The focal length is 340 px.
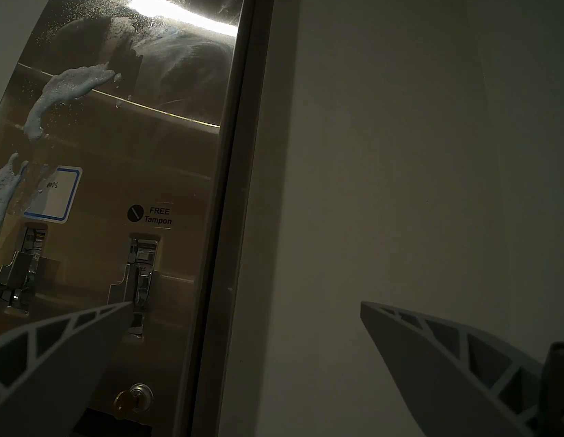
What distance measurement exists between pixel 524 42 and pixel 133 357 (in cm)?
54.4

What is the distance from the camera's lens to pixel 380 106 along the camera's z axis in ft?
1.175

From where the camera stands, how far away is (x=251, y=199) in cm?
34.1

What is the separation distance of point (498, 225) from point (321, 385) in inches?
8.76

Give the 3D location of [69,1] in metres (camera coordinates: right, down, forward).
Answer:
(-0.287, -0.300, 0.384)

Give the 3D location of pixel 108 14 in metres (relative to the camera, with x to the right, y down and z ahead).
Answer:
(-0.212, -0.256, 0.365)

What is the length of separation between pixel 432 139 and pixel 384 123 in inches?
2.04

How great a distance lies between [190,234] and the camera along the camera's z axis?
27.6 centimetres

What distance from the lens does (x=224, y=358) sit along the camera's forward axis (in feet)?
0.955

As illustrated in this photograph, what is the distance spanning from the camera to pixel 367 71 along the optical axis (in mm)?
372

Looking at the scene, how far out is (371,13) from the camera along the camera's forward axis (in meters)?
0.397

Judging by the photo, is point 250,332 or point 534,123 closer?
point 250,332

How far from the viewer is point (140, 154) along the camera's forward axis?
11.90 inches

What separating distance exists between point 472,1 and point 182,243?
1.520 ft

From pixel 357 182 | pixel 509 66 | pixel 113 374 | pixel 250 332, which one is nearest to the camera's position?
pixel 113 374

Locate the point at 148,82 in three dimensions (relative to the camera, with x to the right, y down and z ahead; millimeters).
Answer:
(-137, -143, 326)

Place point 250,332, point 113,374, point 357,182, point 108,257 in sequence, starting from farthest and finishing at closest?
point 357,182, point 250,332, point 108,257, point 113,374

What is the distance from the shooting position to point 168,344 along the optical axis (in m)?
0.253

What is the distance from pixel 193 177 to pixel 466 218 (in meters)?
0.258

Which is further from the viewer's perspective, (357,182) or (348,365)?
(357,182)

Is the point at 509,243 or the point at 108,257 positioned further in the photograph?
the point at 509,243

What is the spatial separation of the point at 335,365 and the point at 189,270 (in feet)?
0.499

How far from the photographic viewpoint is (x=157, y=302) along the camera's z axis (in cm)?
26.3
